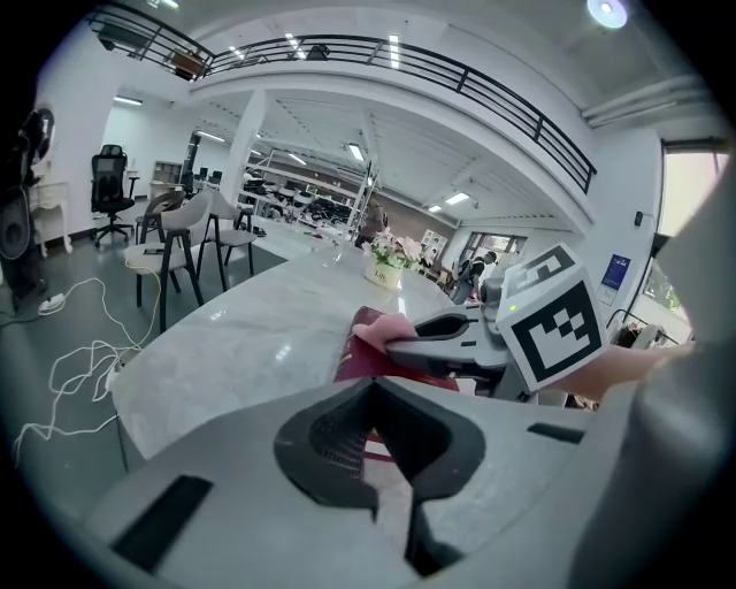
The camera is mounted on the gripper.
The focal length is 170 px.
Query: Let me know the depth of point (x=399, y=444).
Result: approx. 0.08 m
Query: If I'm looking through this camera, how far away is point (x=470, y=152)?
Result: approx. 2.06 m
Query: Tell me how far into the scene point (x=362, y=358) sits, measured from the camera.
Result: approx. 0.20 m
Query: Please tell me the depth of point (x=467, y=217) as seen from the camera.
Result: approx. 4.59 m
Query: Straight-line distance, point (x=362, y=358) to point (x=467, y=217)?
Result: approx. 5.80 m
